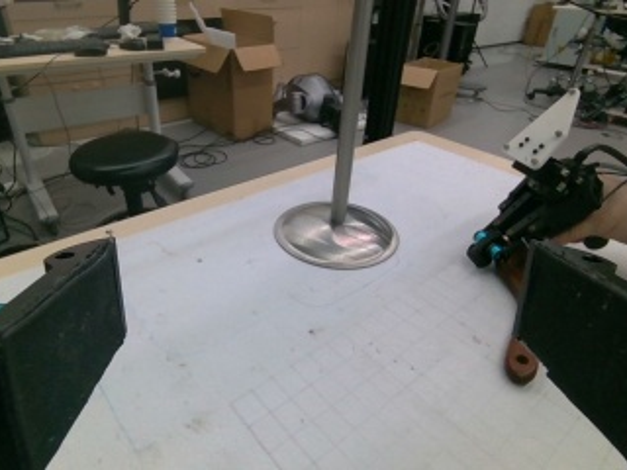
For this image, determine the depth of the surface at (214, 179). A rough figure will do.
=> 212 cm
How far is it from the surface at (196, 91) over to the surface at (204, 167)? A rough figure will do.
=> 72 cm
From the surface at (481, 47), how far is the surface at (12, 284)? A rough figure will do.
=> 544 cm
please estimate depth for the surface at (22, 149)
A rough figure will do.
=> 169 cm
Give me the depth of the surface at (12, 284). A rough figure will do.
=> 41 cm
